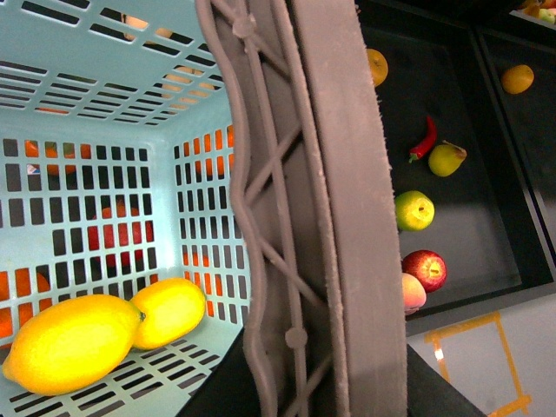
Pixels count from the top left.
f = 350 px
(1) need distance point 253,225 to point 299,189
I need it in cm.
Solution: Estimated: 1.2 cm.
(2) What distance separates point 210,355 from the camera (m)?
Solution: Its depth is about 0.273 m.
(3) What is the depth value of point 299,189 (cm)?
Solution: Roughly 7.1 cm.
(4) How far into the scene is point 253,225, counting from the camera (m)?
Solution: It's 0.071 m away.
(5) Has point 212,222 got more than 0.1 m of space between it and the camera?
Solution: yes
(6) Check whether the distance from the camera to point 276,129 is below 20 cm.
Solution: yes
